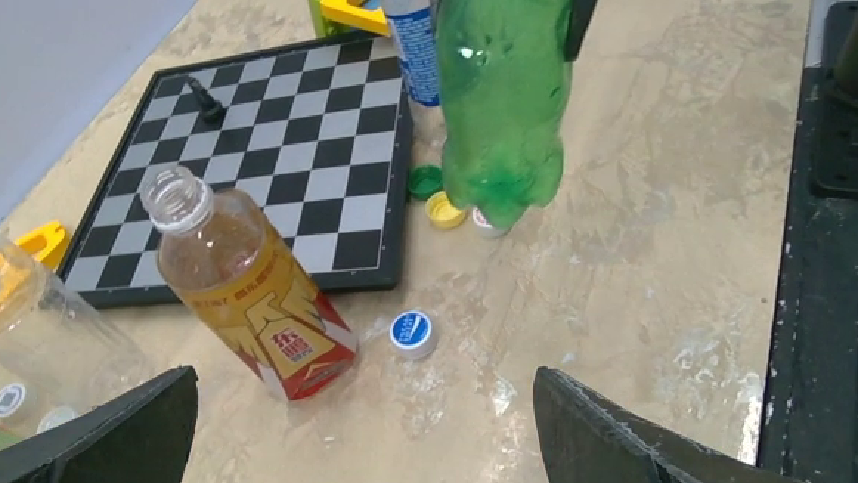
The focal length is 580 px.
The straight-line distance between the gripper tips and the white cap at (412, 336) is 9.3 inches.
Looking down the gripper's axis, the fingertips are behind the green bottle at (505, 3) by 5.4 inches.
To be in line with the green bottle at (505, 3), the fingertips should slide 2.0 inches right.
